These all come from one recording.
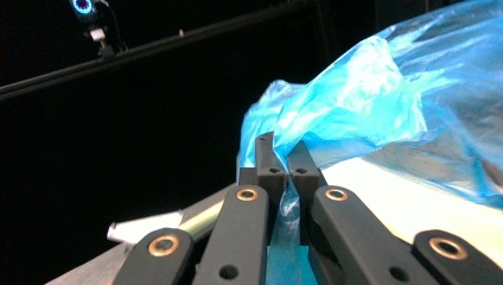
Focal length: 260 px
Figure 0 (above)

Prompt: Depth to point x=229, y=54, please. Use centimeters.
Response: 118.6 centimetres

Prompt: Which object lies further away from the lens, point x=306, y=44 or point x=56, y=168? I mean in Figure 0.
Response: Point x=306, y=44

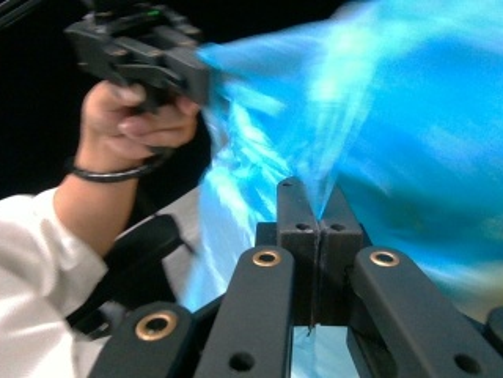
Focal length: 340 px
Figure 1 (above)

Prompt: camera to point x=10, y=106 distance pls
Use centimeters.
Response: 110.2 centimetres

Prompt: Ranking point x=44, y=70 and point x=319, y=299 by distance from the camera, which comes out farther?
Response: Point x=44, y=70

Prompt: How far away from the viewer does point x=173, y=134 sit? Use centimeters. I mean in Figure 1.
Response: 29.1 centimetres

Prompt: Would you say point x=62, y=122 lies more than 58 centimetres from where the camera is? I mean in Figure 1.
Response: Yes

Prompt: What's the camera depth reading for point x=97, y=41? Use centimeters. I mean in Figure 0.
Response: 97.2 centimetres

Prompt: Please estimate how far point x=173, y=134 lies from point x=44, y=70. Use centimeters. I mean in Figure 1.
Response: 100.7 centimetres

